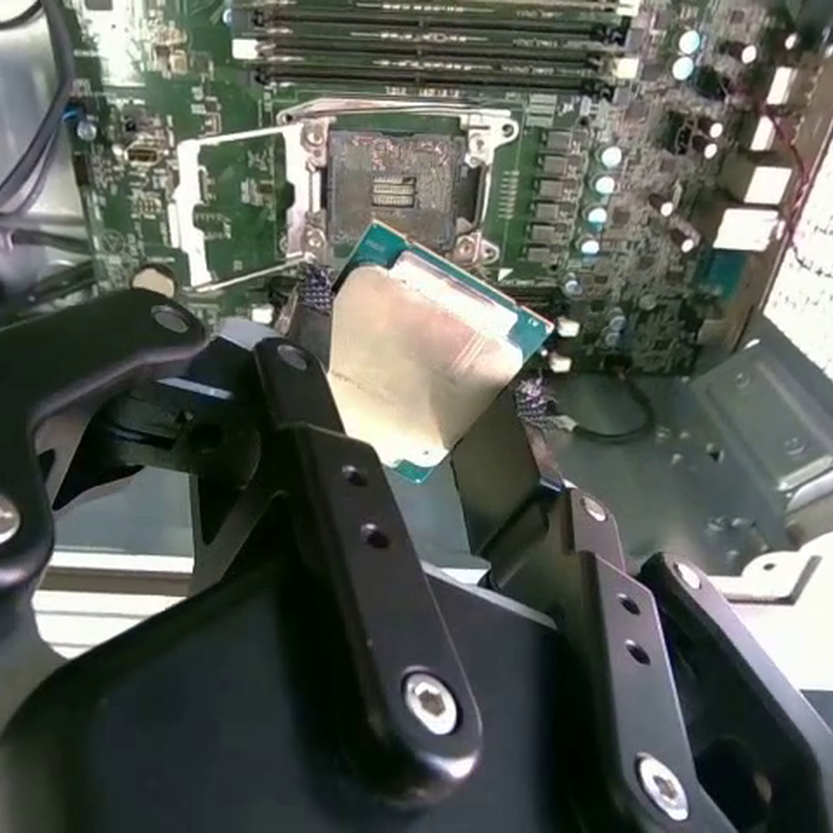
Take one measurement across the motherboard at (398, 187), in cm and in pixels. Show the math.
True span ≈ 28.6 cm
Opposite edges: (82, 187), (721, 187)
Apparent span = 721 - 82 = 639 px
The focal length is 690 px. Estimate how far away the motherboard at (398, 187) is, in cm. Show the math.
Depth = focal length × true span / apparent span = 690 × 28.6 / 639 = 30.9 cm
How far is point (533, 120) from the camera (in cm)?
29.0
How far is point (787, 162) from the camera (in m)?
0.274
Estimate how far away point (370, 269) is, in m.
0.136
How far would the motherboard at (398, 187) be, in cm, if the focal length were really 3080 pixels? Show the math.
Depth = focal length × true span / apparent span = 3080 × 28.6 / 639 = 137.9 cm
